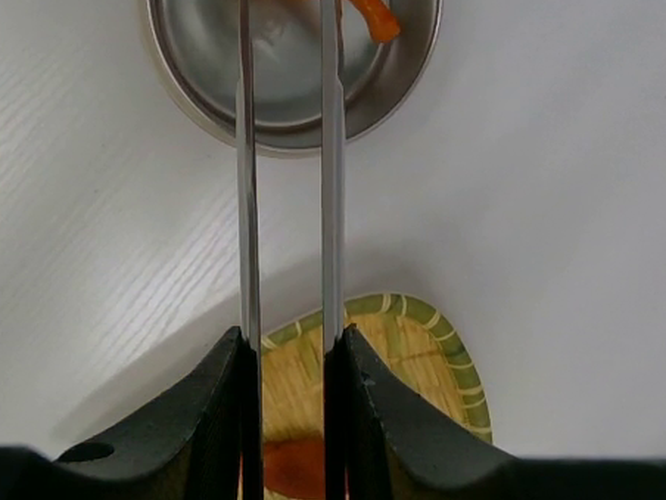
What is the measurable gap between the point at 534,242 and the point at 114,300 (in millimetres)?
228

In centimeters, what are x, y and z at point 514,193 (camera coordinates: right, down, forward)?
(9.8, -3.0, 31.8)

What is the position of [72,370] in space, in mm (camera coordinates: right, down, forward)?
(-127, 59, 275)

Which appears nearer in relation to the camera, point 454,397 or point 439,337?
point 439,337

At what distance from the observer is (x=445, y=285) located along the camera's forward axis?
1.057ft

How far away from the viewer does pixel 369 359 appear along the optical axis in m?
0.119

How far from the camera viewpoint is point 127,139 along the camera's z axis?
0.822 feet

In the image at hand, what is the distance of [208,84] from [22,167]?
0.287 ft

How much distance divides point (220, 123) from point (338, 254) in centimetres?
9.3

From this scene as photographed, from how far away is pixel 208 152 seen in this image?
0.263 meters

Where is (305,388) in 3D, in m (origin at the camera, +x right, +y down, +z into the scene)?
(-0.015, 0.074, 0.309)

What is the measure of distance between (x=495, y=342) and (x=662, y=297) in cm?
11.9

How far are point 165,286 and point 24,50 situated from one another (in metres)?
0.118

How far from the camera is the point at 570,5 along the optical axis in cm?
29.4

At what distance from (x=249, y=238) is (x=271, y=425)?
107mm

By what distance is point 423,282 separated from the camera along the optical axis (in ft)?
1.042

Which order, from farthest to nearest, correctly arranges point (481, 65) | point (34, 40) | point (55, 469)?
1. point (481, 65)
2. point (34, 40)
3. point (55, 469)

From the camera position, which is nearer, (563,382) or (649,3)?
(649,3)

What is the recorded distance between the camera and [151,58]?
243mm

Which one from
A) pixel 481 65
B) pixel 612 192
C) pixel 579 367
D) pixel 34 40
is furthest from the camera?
pixel 579 367

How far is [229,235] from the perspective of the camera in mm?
277

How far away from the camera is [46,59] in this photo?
0.232 meters
